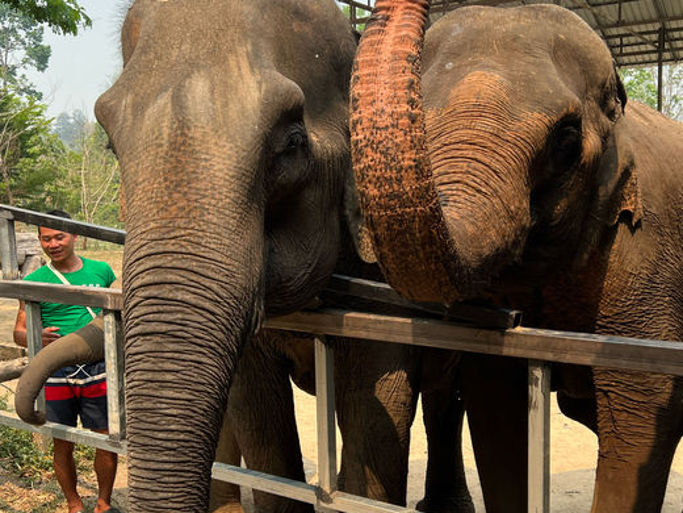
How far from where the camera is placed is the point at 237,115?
2.22m

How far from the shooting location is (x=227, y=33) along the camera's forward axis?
2.41m

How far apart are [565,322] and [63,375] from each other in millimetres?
2780

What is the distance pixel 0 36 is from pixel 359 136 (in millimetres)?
87428

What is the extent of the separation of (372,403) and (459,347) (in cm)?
97

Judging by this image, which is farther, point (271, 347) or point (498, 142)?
point (271, 347)

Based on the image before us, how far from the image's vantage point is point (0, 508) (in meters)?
4.69

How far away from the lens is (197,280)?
81.3 inches

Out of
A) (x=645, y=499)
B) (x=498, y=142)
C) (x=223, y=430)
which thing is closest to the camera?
(x=498, y=142)

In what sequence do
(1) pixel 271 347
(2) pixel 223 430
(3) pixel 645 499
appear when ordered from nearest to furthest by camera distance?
(3) pixel 645 499
(1) pixel 271 347
(2) pixel 223 430

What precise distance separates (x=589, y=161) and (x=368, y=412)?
116 cm

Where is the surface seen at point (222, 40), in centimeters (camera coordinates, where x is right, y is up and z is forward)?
(-33, 60, 238)

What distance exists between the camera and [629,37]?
14075 millimetres

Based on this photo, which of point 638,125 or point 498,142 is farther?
point 638,125

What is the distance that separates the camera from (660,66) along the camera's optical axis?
40.0ft

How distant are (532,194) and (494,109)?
344mm

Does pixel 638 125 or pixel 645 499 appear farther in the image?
pixel 638 125

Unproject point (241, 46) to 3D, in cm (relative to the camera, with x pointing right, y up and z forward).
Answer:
(-28, 58, 238)

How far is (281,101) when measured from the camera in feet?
7.63

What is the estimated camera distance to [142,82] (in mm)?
2367

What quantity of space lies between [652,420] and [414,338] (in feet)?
3.85

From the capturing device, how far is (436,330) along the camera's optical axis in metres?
2.15

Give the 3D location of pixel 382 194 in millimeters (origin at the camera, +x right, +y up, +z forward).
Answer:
(89, 134, 1831)
